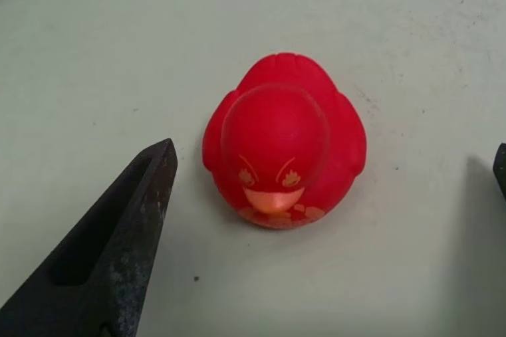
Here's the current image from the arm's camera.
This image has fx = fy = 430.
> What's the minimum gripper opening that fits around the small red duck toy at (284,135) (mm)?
45
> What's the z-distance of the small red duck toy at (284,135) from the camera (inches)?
3.7
